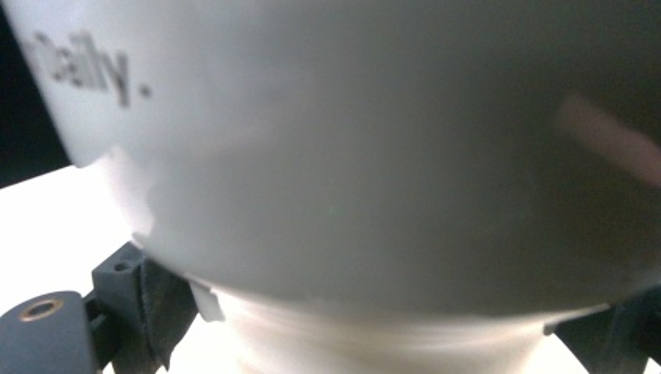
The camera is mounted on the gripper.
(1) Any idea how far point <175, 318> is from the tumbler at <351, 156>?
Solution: 6.2 cm
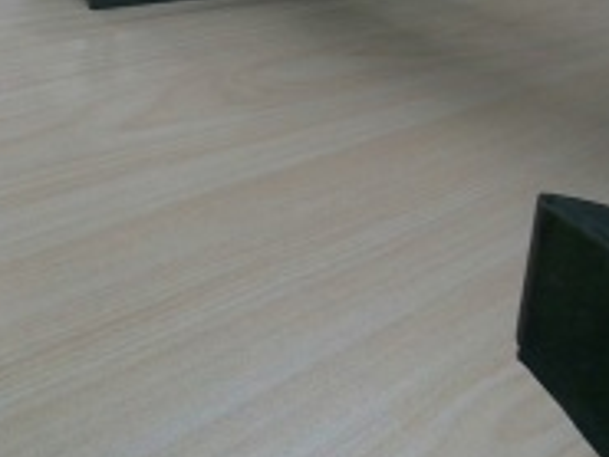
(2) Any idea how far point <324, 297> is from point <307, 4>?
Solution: 27.4 cm
